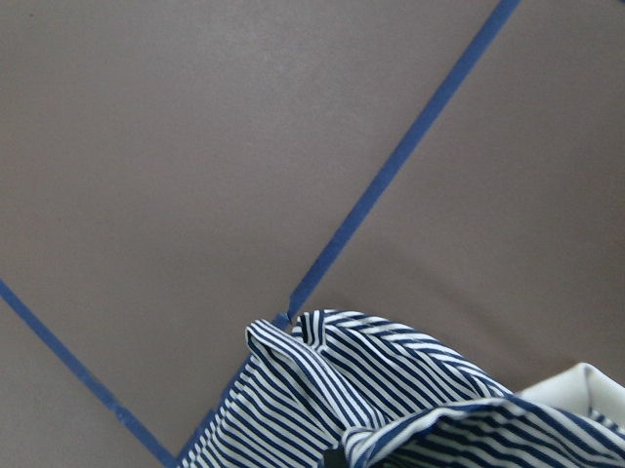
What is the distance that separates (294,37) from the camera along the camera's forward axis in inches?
12.09

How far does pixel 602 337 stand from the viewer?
0.787ft

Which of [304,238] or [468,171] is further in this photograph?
[304,238]

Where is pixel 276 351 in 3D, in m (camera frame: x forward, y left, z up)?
(0.259, 0.021, -0.068)

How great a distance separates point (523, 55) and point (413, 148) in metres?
0.08

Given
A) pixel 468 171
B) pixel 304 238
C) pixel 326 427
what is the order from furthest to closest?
1. pixel 304 238
2. pixel 468 171
3. pixel 326 427

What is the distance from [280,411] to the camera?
0.26 meters

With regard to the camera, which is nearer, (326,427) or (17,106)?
(326,427)

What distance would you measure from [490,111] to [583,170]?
0.06 metres

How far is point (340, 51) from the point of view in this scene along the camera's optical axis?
297mm

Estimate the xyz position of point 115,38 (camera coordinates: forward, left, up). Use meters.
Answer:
(0.350, 0.154, 0.151)

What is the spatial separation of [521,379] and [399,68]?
7.78 inches

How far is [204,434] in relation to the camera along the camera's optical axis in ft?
0.95

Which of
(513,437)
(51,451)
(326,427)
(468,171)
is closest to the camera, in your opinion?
(513,437)

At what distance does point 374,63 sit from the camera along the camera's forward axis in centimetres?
28.9

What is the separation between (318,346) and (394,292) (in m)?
0.06

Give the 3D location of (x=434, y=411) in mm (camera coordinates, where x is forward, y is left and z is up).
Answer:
(195, -52, -78)

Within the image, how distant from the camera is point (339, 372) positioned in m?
0.26

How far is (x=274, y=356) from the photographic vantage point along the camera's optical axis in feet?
0.85

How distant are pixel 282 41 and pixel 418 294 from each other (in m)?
0.19

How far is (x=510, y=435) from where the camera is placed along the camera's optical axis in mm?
200

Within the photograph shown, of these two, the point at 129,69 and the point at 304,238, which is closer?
the point at 304,238

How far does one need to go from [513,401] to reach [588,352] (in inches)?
3.00
